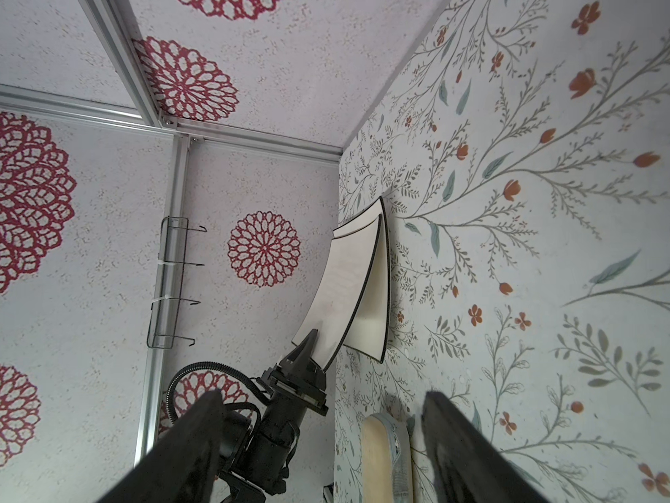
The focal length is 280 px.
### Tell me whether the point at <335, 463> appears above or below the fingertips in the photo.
below

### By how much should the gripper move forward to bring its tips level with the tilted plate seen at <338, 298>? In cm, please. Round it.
32

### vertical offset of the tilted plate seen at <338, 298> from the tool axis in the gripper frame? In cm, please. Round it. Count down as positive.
20

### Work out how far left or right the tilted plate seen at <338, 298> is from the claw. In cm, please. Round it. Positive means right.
3

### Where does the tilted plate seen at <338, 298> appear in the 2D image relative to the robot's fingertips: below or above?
above

